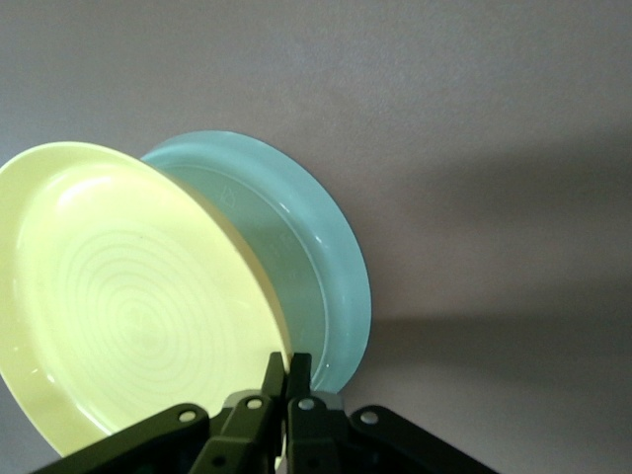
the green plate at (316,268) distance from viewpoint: 19.6 cm
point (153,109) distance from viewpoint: 21.3 cm
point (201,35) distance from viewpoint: 19.0 cm
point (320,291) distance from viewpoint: 19.8 cm
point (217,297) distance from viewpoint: 17.4 cm
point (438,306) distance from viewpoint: 18.3 cm
